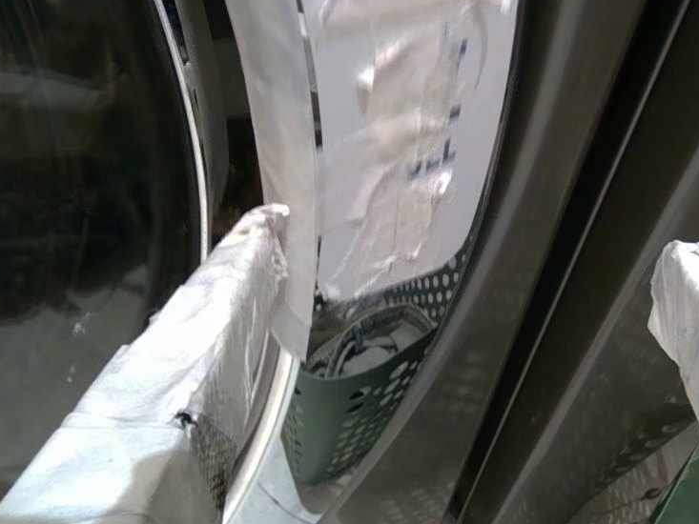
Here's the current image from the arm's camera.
distance from camera to the white sticker at (393, 122)? (Unit: centimetres) Reply in plain English.
=> Roughly 10.2 centimeters.
I need to know if the point at (425, 51) is closer than 4.5 centimeters to the camera.
=> no
Estimate depth: the point at (361, 135). (Unit: centimetres) Reply in plain English.
=> 10.2 centimeters from the camera.
